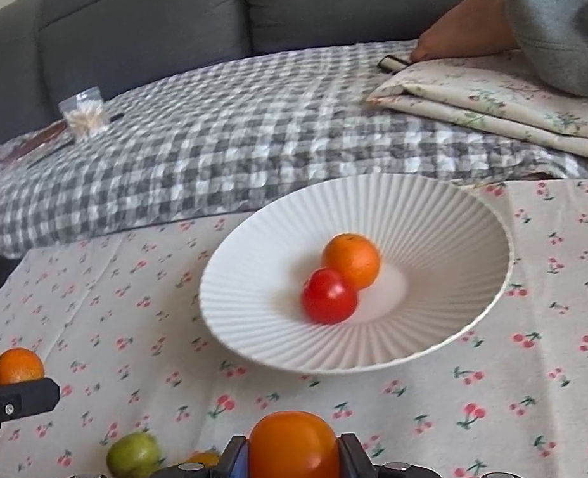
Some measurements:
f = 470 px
1. In the actual world, the green fruit @ (134, 456) is how far from the plate @ (257, 338)?
It's about 0.104 m.
2. quick q: the plate @ (257, 338) farther from cam than the green fruit @ (134, 456)?
yes
3. How far is the orange @ (19, 367) from me, looking through this camera?
0.216 m.
